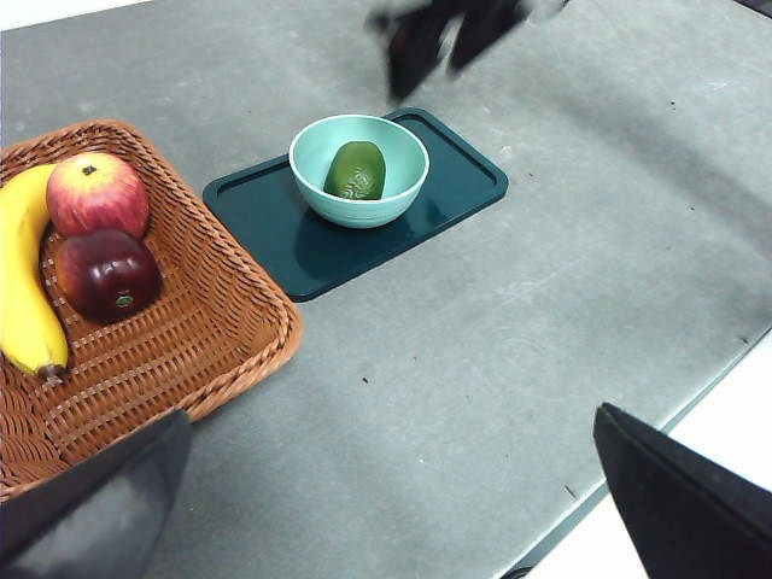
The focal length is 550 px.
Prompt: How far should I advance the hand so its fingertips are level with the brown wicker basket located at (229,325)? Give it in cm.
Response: About 26.4 centimetres.

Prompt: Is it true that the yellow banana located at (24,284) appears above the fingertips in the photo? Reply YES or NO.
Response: YES.

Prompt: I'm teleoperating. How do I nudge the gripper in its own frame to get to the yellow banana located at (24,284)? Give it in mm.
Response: Move the gripper 252 millimetres left, 56 millimetres down and 245 millimetres forward.

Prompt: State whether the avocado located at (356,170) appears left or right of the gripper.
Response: Going by the photo, left.

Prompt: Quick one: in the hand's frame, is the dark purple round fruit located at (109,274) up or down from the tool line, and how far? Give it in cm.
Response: Shift 4.8 centimetres down.

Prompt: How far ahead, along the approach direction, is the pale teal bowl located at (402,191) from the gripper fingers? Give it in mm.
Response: 389 millimetres from the fingertips.

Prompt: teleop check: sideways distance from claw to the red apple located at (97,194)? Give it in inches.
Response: I'd say 8.4 inches left.

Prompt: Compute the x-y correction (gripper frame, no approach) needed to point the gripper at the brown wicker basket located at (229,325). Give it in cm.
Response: Shift 12.3 centimetres left and 9.4 centimetres down.

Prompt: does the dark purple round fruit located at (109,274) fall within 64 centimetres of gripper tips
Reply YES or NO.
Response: YES

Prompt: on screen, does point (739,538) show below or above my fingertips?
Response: Point (739,538) appears below the fingertips in the picture.

